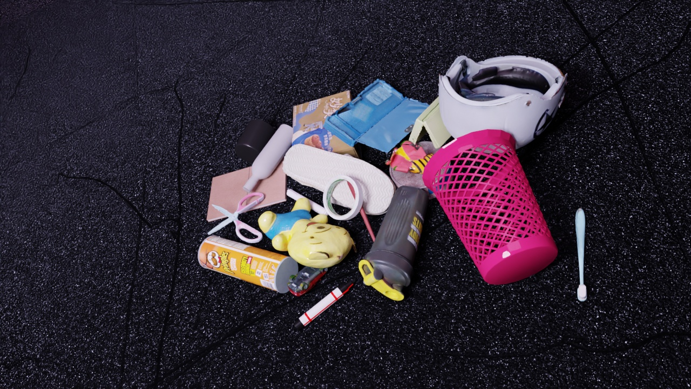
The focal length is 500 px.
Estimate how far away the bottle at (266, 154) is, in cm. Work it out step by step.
Endpoints: (291, 127), (245, 191)
Real size ~ 19.5 cm
Size in pixels = sqrt((291 - 245)**2 + (191 - 127)**2) = 79 px
Distance from the camera = focal length * real size / size in pixels = 500 * 19.5 / 79 = 123.4 cm
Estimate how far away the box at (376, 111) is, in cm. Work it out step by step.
Endpoints: (391, 85), (349, 146)
Real size ~ 17.0 cm
Size in pixels = sqrt((391 - 349)**2 + (146 - 85)**2) = 74 px
Distance from the camera = focal length * real size / size in pixels = 500 * 17.0 / 74 = 114.9 cm
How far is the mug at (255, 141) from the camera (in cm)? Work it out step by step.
Endpoints: (265, 121), (239, 157)
Real size ~ 11.6 cm
Size in pixels = sqrt((265 - 239)**2 + (157 - 121)**2) = 44 px
Distance from the camera = focal length * real size / size in pixels = 500 * 11.6 / 44 = 131.8 cm
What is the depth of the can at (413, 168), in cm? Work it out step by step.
Endpoints: (429, 141), (429, 198)
Real size ~ 12.2 cm
Size in pixels = 198 - 141 = 57 px
Distance from the camera = focal length * real size / size in pixels = 500 * 12.2 / 57 = 107.0 cm
